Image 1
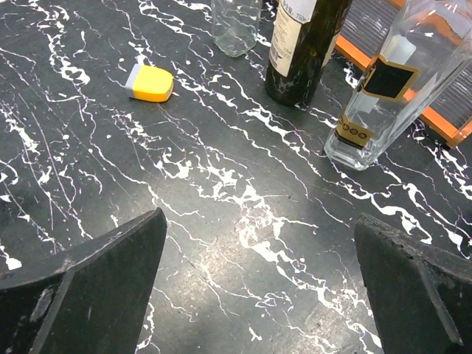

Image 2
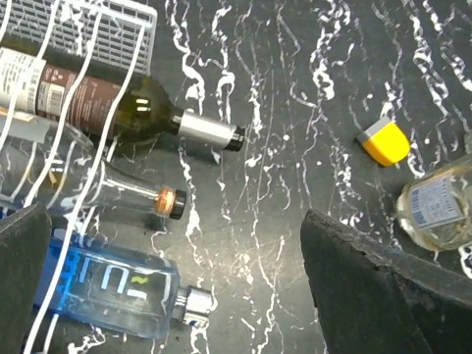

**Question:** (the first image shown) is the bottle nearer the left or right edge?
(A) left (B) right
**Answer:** B

